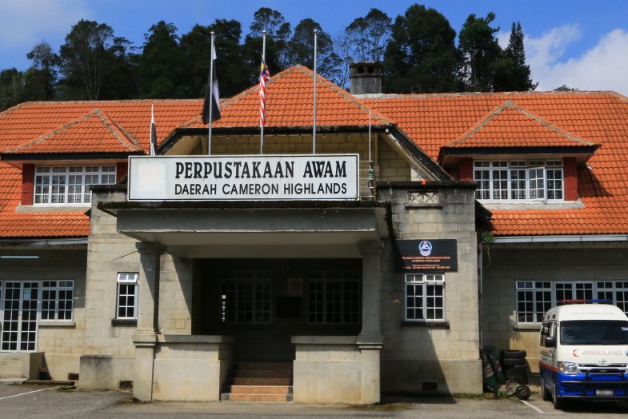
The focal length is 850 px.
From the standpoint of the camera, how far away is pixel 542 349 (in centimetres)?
1941

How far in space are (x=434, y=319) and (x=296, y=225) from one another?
549cm

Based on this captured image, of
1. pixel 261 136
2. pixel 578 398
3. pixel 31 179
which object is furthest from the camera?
pixel 31 179

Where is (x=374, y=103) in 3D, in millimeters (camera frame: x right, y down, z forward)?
(2107, -3726, 29938)

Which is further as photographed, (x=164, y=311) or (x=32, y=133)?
(x=32, y=133)

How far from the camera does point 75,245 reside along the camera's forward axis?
940 inches

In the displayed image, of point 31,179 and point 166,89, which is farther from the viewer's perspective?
point 166,89

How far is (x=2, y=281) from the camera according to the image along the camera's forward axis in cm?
2485

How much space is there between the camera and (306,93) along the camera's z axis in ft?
81.3

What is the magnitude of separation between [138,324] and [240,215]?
13.9 feet

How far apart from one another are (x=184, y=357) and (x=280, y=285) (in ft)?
16.7

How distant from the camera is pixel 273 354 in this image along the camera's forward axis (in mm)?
23604

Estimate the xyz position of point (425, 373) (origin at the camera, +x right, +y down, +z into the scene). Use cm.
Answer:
(274, 403, 2101)

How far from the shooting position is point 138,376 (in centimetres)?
1924

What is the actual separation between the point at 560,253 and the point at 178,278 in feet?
34.0

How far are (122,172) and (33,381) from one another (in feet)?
21.5

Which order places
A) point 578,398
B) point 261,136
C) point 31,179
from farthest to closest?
1. point 31,179
2. point 261,136
3. point 578,398

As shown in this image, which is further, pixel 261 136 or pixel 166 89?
pixel 166 89

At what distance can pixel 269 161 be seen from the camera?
1777 centimetres

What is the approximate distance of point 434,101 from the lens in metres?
29.9

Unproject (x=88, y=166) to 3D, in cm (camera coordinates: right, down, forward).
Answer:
(-687, -130, 2588)

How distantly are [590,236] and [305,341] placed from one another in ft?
28.3

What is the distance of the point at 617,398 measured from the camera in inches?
667
